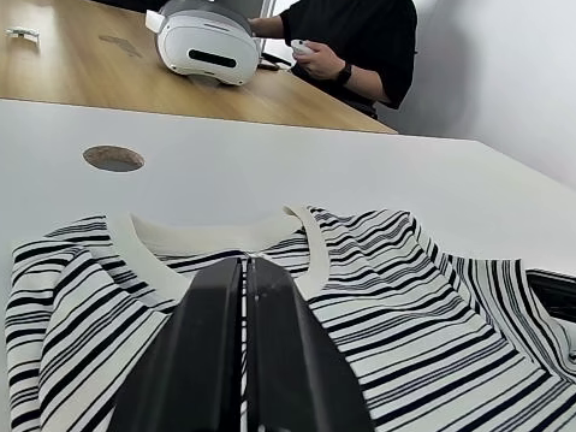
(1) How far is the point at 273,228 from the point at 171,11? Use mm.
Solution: I'd say 484 mm.
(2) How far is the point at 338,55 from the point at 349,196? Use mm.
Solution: I'd say 844 mm.
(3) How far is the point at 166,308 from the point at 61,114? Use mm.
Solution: I'd say 283 mm.
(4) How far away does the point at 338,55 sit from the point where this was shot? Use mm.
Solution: The depth is 1128 mm.
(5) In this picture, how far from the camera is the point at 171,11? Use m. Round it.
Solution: The camera is 0.60 m from the point at 171,11.
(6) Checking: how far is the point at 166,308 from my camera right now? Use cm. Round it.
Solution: Looks like 19 cm.
